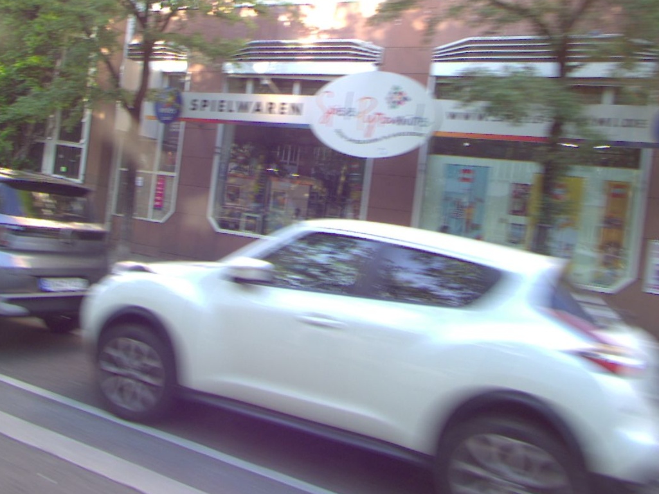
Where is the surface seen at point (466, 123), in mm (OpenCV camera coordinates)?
(2329, -2066, 11092)

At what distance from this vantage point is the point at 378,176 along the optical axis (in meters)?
13.3

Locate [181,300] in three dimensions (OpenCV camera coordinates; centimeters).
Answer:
(-101, 35, 427)

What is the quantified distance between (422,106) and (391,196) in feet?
7.56

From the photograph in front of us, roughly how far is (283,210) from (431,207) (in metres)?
3.50

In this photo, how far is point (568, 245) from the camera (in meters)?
12.0

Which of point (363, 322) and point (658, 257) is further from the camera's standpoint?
point (658, 257)

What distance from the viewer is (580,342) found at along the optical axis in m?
3.51

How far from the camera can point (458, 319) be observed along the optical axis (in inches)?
145

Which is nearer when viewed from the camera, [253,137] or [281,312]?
[281,312]

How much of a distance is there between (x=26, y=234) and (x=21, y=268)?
0.97 feet

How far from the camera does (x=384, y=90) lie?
38.2 feet

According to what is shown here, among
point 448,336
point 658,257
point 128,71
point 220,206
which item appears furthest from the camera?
point 220,206

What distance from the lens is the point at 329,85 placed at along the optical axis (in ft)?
39.5

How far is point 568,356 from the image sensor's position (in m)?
3.42

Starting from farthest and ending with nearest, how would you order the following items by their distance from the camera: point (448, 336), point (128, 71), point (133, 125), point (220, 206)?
point (220, 206) > point (128, 71) > point (133, 125) > point (448, 336)

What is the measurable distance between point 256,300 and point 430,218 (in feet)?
30.7

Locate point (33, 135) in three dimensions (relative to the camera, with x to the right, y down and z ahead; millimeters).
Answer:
(-7290, -2638, 14957)

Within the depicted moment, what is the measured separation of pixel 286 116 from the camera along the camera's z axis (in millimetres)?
12502

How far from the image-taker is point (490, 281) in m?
3.68

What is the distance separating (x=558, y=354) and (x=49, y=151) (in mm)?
14576

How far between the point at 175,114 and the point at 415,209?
553 centimetres

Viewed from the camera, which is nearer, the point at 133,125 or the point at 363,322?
the point at 363,322
